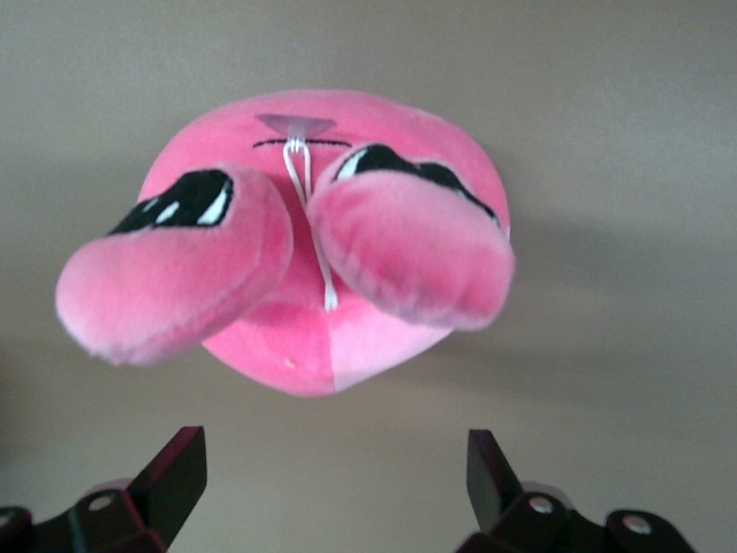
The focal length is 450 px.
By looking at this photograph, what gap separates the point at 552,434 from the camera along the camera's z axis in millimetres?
329

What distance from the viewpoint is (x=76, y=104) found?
0.284 metres

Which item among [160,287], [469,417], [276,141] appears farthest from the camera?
[469,417]

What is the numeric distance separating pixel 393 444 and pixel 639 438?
0.598ft

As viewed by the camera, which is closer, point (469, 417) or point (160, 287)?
point (160, 287)

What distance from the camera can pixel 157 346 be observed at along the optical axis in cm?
9.5

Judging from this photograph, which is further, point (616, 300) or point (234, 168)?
point (616, 300)

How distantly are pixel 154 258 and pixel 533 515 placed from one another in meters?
0.102

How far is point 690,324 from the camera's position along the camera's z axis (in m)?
0.301

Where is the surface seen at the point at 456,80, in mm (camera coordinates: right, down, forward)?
(52, -120, 269)

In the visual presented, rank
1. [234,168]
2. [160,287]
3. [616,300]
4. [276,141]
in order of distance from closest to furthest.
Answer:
[160,287], [234,168], [276,141], [616,300]

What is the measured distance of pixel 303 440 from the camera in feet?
1.126

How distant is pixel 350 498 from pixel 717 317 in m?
0.298

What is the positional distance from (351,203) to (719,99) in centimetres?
27.9

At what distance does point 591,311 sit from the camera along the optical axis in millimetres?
303

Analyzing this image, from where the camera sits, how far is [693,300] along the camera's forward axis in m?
0.296

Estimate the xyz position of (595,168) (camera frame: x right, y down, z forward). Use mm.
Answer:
(141, -69, 278)

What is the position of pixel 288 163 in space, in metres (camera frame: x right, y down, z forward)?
(-0.027, -0.038, 0.145)

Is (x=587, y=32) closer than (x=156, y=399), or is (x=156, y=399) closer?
(x=587, y=32)

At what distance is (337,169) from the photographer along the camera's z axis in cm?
11.8

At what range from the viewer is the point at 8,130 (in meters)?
0.291

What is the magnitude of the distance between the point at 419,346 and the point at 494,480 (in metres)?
0.062

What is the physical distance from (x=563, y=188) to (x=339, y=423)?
229 millimetres
